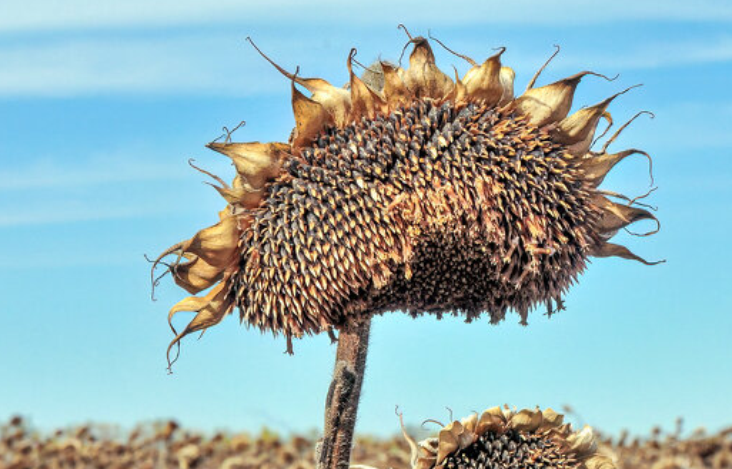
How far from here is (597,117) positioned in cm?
346

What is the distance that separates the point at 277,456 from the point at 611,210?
12006mm

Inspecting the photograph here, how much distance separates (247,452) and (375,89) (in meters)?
12.2

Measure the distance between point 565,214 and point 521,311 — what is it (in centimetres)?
27

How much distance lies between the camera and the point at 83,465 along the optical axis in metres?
14.6

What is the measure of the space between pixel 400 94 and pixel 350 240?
0.34 metres

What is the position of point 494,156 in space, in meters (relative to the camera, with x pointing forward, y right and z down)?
(3.34, 0.27, -0.17)

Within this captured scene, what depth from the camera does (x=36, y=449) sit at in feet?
47.5

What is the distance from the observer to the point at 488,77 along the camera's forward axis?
338cm

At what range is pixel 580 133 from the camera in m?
3.46

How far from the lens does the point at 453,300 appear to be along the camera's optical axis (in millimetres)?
3481

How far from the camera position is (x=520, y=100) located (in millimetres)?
3408

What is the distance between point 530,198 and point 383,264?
35 centimetres

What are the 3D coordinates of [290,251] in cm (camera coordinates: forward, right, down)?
(334, -16, 4)

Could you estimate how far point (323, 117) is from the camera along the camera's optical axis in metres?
3.38

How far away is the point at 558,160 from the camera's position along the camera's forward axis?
133 inches

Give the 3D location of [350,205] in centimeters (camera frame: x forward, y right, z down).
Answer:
(332, -3, -6)

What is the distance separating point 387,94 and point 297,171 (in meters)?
0.25
